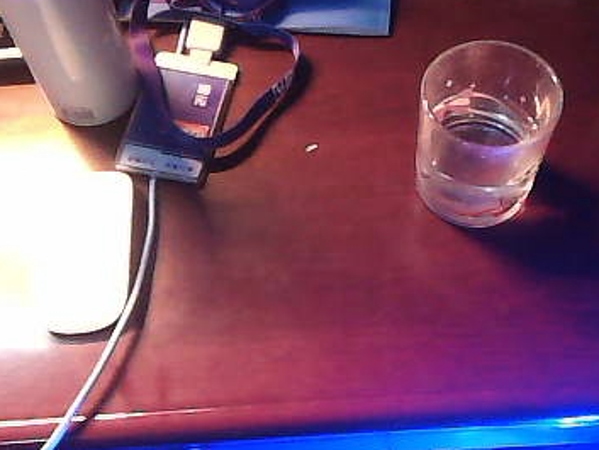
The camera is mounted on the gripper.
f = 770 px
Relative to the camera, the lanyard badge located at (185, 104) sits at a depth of 21 in.
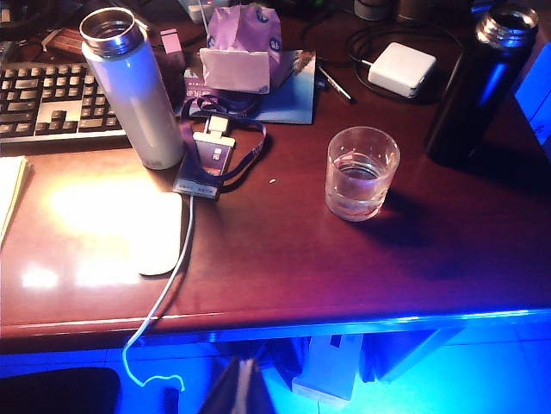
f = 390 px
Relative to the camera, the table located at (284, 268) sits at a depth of 18 in.
